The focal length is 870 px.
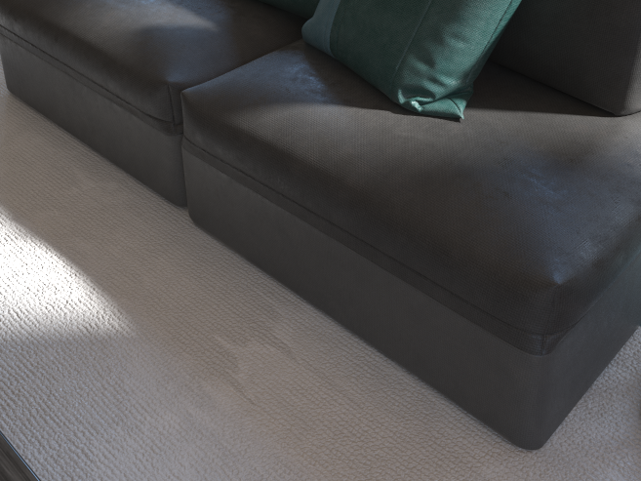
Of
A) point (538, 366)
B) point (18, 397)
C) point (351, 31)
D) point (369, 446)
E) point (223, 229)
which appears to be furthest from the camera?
point (223, 229)

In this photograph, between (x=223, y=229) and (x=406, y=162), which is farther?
(x=223, y=229)

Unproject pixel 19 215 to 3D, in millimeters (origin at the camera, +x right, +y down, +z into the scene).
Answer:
(-771, -65, 2200)

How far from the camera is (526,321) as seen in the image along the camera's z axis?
55.4 inches

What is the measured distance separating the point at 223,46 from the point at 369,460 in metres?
1.09

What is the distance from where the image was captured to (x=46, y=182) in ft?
7.61

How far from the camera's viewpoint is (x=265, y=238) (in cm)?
189

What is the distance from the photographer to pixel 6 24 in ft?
8.27

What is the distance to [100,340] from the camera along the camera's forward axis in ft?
5.91

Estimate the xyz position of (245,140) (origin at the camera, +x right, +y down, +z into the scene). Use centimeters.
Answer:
(-16, -21, 181)

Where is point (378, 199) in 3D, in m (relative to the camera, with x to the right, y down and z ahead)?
(0.11, -0.08, 1.59)

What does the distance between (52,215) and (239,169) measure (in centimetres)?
62

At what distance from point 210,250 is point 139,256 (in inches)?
6.6

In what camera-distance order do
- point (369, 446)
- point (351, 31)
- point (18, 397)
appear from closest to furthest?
point (369, 446) → point (18, 397) → point (351, 31)

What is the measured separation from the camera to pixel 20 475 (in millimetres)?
1159

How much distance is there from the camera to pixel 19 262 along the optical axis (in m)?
2.03

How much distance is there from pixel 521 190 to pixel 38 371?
39.7 inches

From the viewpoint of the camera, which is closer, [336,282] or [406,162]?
[406,162]

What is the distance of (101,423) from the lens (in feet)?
5.31

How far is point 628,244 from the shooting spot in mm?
1503

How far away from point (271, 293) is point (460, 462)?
1.93ft

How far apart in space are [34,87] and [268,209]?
1109 millimetres

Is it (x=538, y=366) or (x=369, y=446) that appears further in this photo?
(x=369, y=446)
